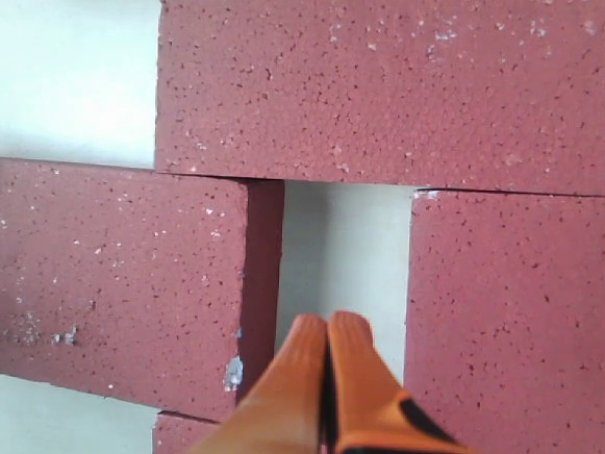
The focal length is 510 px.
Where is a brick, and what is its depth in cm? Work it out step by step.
Position in the image: (160, 263)
Edge pixels: (125, 398), (143, 171)
Apparent size = √((143 − 125)² + (398 − 171)²) = 228 px
True size ≈ 11.9 cm
Depth = focal length × true size / apparent size = 510 × 11.9 / 228 = 26.6 cm
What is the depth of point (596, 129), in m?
0.204
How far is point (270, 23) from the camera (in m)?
0.236
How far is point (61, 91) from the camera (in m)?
0.325
